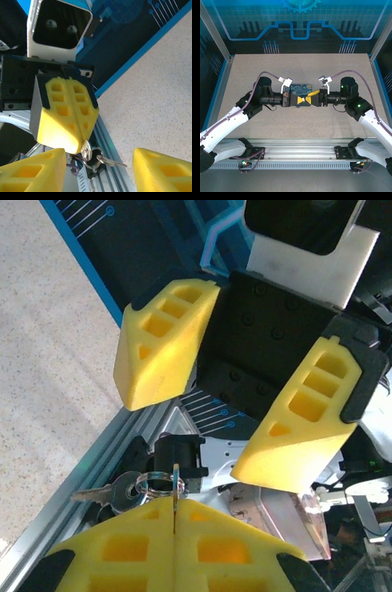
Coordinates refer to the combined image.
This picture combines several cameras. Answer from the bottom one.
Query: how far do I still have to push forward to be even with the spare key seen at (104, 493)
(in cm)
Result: 27.9 centimeters more.
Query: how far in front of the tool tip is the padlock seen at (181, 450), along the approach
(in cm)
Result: 29.9 centimeters forward.
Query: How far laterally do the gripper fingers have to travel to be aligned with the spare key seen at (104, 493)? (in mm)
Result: Roughly 100 millimeters left for the spare key seen at (104, 493).
